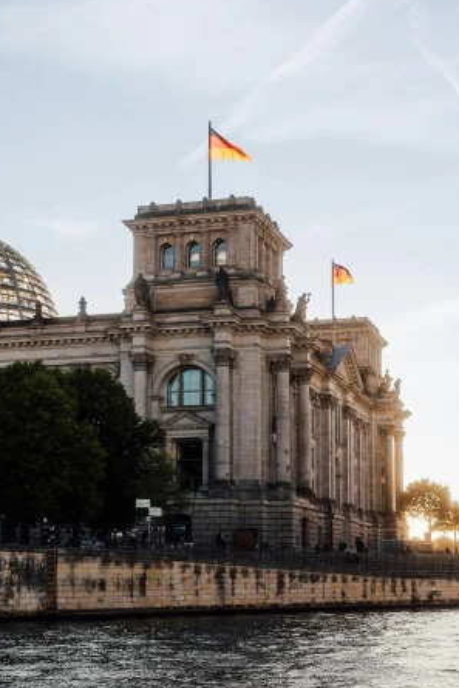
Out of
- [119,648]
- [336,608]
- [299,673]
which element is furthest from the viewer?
[336,608]

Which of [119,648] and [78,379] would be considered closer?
[119,648]

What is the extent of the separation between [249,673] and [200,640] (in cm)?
1185

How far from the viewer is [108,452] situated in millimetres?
75610

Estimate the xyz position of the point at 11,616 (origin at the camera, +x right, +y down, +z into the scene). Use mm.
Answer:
(-9206, 11489, 51172)

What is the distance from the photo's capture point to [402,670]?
30.9m

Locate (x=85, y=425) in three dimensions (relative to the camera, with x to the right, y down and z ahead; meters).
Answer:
(-8.03, 4.60, 68.30)

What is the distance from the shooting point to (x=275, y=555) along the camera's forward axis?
235 ft

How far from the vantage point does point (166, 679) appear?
1089 inches

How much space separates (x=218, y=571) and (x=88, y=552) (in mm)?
9101

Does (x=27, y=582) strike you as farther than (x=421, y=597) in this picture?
No

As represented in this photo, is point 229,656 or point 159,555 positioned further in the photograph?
point 159,555

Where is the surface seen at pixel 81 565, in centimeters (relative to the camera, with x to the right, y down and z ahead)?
(-672, 1000, 5494)

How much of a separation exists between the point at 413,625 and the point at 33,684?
100 feet

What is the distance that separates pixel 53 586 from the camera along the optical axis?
53434 mm

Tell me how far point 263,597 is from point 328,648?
2748 centimetres

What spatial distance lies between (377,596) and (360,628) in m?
25.2

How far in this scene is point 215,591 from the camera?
203 ft

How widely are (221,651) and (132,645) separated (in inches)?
151

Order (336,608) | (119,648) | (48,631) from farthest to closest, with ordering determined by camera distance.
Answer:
(336,608) → (48,631) → (119,648)

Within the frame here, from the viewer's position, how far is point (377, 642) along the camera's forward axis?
4159 cm

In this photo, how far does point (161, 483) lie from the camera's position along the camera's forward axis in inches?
3088

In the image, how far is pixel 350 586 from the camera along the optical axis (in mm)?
73016
